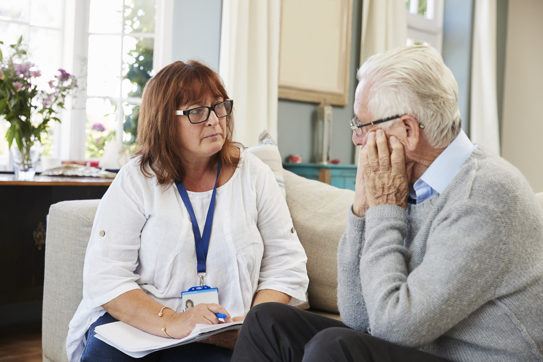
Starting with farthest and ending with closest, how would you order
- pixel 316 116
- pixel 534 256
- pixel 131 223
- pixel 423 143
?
pixel 316 116 > pixel 131 223 > pixel 423 143 > pixel 534 256

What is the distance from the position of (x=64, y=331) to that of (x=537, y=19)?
5747 mm

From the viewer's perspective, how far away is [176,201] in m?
1.41

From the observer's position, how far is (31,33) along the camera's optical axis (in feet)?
9.34

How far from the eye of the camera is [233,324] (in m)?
1.18

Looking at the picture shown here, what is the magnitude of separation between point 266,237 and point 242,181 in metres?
0.20

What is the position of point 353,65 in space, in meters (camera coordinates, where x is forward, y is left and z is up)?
(4.11, -0.73, 1.03)

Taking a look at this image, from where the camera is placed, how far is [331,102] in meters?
3.92

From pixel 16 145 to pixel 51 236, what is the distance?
937mm

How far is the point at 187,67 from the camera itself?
4.80ft

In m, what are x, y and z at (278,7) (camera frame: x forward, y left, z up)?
(3.35, -0.05, 1.26)

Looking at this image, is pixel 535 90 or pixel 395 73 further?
pixel 535 90

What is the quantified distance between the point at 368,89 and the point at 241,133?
2.06 m

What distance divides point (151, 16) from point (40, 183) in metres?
1.56

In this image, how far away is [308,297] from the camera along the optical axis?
1.78 metres

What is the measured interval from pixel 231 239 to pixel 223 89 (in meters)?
0.49

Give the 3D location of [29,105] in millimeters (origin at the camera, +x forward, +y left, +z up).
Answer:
(2297, 1202, 378)

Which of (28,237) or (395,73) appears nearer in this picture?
(395,73)

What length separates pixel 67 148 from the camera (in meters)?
2.99

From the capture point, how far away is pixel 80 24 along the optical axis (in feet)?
9.77

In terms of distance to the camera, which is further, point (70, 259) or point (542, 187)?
point (542, 187)

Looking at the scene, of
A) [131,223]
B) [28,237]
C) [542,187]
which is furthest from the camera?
[542,187]

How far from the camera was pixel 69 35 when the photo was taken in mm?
2965
